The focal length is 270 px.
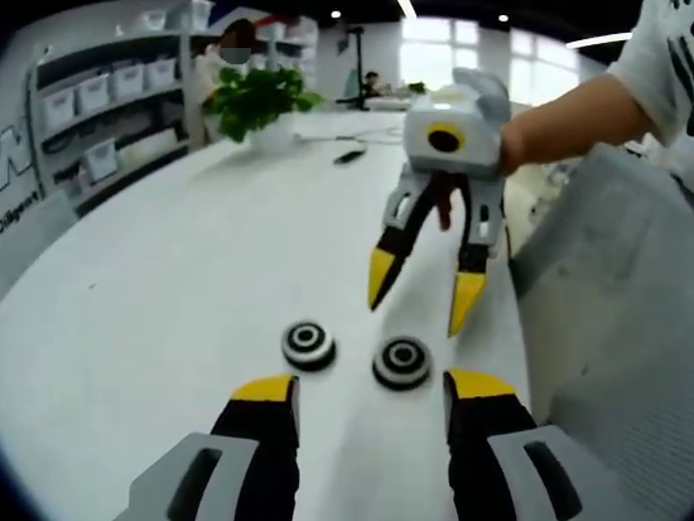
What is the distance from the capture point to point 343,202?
0.45 meters

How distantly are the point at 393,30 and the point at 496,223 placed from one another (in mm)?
5225

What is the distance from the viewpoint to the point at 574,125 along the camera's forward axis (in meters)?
0.19

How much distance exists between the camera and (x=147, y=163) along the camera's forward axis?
1.76 meters

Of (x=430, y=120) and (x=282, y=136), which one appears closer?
(x=430, y=120)

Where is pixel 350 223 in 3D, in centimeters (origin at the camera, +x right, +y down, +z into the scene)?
(0.4, -5.2, 38.2)

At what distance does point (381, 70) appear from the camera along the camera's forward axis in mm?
3873

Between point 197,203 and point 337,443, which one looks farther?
point 197,203

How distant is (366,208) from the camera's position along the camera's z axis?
16.55 inches

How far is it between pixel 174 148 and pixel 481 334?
269.1 cm

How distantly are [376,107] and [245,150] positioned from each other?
2.24 m

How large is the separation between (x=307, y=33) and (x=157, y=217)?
4.46m

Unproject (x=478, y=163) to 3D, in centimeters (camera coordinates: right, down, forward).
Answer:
(9.6, -7.1, 17.1)

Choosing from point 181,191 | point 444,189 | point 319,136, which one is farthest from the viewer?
point 319,136

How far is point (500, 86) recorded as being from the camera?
0.14m

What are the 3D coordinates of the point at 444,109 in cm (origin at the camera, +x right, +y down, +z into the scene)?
(6.3, -10.0, 14.8)

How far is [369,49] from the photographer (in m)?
3.72

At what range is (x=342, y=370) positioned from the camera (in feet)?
0.65

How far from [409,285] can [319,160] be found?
0.51 m

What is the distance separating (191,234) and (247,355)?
283mm

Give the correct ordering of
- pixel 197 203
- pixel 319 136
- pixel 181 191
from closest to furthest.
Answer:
pixel 197 203
pixel 181 191
pixel 319 136

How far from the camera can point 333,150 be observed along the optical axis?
0.74 meters

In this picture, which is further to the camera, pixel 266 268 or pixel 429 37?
pixel 429 37
